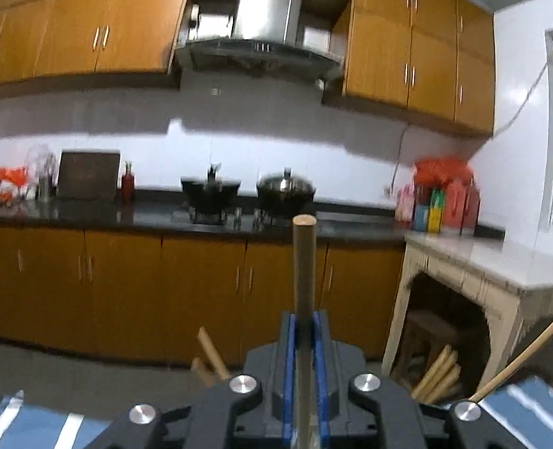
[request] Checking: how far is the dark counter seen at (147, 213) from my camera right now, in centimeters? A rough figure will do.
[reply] 152
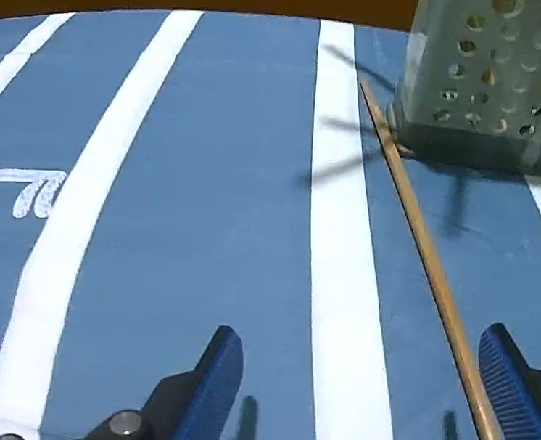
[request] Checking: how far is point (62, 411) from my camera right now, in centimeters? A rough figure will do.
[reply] 14
